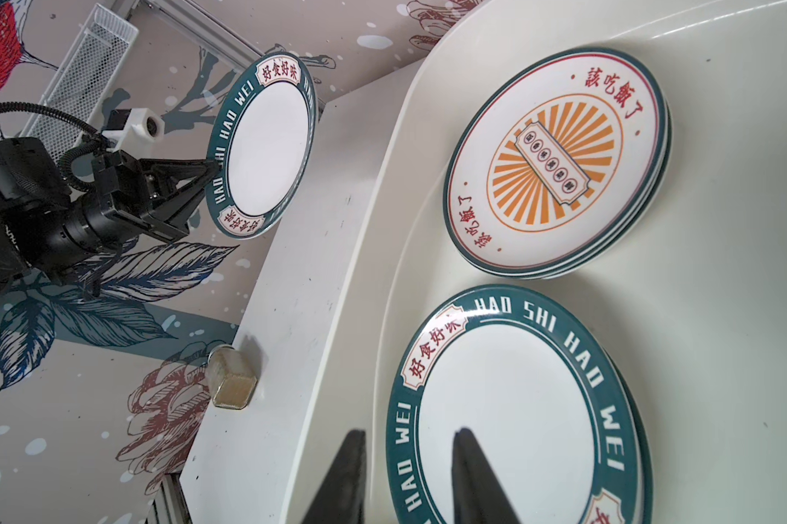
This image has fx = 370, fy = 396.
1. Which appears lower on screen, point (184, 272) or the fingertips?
The fingertips
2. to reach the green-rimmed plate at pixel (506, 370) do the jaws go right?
Yes
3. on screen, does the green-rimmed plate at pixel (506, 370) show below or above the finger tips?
Above
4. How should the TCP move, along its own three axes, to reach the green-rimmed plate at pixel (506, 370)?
Right: 6.9 cm, then down: 10.8 cm, then forward: 13.3 cm
